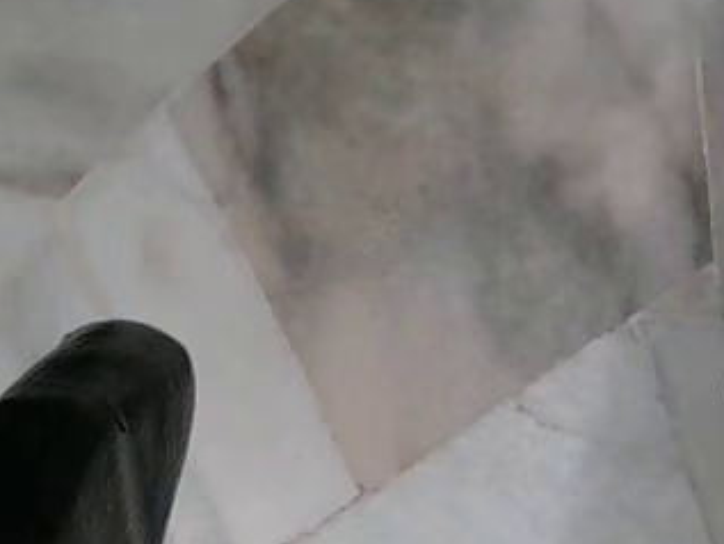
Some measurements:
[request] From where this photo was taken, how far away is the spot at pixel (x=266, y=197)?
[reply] Close to 64.9 centimetres.
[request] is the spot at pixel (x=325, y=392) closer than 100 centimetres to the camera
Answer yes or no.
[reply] yes
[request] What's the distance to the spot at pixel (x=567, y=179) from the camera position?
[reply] Approximately 59.6 centimetres.
